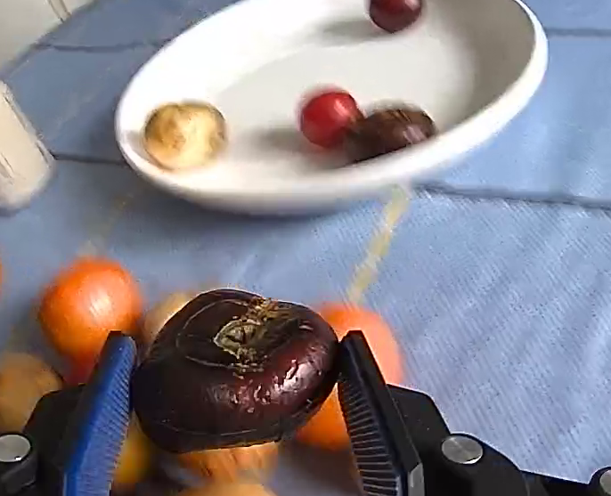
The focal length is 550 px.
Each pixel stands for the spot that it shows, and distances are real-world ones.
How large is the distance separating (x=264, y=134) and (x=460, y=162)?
0.381 ft

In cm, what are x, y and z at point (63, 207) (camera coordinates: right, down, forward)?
(-15.7, -2.5, 33.2)

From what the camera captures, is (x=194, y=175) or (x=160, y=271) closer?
(x=160, y=271)

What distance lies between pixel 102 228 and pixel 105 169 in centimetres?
6.5

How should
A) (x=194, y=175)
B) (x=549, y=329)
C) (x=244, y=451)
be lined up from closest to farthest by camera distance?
1. (x=244, y=451)
2. (x=549, y=329)
3. (x=194, y=175)

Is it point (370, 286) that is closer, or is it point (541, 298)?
point (541, 298)

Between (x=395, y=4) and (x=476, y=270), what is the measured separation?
0.207 m

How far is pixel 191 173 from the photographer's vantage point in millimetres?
288

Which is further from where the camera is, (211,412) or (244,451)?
(244,451)

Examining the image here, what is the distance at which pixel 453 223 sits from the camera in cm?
23.8

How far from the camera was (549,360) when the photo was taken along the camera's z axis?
7.16 inches

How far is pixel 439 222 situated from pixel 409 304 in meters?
0.046

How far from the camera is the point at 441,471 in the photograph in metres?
0.079

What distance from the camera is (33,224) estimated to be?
329mm

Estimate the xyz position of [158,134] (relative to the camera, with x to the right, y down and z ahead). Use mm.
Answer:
(-75, -58, 272)

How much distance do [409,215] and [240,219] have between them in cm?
8.4

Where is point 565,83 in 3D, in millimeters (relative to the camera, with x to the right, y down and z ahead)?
(153, -91, 283)

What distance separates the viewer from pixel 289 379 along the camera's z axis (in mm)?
110

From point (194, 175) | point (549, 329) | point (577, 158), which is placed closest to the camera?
point (549, 329)

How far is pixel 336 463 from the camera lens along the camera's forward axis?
17.8 centimetres

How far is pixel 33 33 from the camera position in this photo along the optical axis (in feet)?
4.548

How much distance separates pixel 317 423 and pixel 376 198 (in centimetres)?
12.7

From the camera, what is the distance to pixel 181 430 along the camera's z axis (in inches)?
4.36
